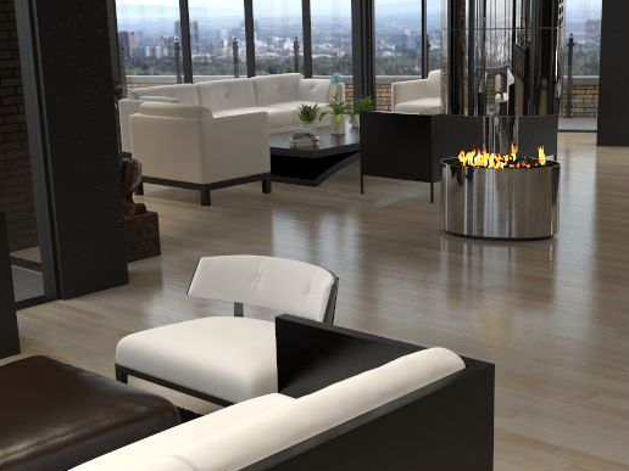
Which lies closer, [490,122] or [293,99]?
[490,122]

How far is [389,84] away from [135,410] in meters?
11.3

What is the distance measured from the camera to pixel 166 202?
9633mm

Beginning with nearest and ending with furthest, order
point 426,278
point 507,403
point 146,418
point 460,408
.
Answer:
point 460,408
point 146,418
point 507,403
point 426,278

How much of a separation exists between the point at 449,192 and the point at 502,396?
131 inches

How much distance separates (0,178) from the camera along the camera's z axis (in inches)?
245

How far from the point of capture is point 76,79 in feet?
21.0

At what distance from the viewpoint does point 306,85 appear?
42.4ft

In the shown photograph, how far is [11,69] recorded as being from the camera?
6202 millimetres

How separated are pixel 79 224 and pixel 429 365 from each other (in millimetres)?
4117

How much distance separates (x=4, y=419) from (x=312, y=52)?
1079cm

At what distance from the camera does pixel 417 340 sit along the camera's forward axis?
555cm

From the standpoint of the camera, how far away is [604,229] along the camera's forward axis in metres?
8.02

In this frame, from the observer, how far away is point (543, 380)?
4.91 meters

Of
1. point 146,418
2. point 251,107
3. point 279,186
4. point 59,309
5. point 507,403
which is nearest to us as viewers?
point 146,418

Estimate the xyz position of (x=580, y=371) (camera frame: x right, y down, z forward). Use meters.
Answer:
(1.25, 0.64, 5.01)

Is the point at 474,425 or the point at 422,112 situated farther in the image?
the point at 422,112

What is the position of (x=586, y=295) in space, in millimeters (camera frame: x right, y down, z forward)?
(1600, 352, 6286)

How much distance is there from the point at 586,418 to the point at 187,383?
1683 millimetres

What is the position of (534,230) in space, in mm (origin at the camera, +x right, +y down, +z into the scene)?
(1569, -33, 7661)

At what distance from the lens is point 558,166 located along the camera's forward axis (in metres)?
7.67

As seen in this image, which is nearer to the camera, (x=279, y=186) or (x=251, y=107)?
(x=279, y=186)

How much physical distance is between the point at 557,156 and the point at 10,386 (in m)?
8.90
